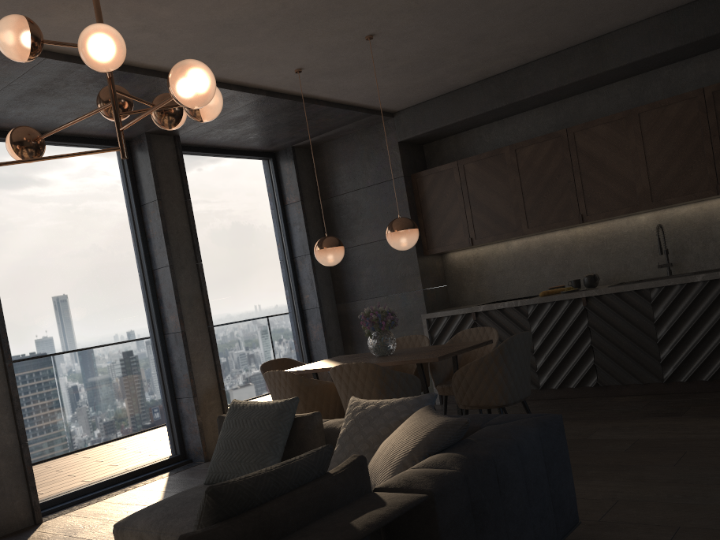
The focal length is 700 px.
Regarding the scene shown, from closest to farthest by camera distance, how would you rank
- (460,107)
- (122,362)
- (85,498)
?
(85,498) → (122,362) → (460,107)

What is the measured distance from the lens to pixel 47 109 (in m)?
5.25

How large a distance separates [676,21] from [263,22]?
10.9 feet

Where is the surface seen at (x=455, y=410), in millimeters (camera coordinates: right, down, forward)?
(925, 1360, 6679)

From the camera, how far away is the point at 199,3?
413 cm

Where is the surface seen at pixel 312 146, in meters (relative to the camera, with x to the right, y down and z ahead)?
(-0.54, -1.39, 7.98)

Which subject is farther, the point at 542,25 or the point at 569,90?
the point at 569,90

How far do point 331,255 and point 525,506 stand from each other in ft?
10.0

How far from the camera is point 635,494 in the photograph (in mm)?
3502

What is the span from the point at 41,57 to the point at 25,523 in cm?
320

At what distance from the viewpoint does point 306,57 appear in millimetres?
5297

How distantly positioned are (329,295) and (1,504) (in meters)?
4.08

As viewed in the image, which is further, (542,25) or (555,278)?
(555,278)

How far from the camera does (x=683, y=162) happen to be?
230 inches

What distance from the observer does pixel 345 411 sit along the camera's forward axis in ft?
14.8

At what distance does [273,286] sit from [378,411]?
14.8 ft

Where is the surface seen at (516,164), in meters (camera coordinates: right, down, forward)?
(1.48, -0.99, 6.72)

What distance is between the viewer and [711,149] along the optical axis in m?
5.71

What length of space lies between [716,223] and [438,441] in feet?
14.6

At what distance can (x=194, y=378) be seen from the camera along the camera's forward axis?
6269mm

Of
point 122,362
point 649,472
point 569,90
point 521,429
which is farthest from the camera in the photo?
point 569,90

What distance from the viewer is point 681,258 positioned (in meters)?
6.21

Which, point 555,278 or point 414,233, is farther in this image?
point 555,278
